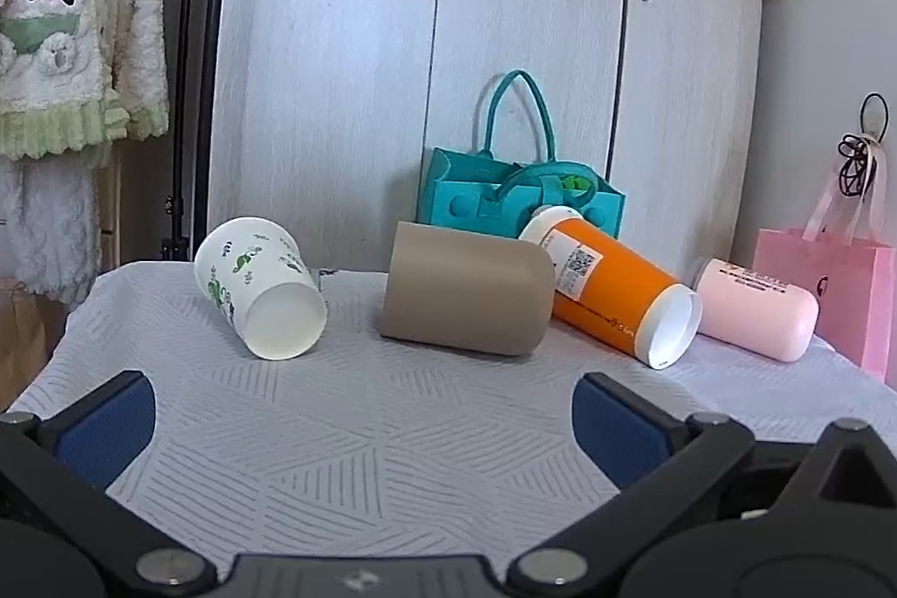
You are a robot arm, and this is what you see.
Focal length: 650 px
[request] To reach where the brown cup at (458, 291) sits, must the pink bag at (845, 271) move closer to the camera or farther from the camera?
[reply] closer
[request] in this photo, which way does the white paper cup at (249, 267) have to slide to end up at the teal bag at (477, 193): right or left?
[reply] right
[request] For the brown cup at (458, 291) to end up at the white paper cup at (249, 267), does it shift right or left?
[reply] left
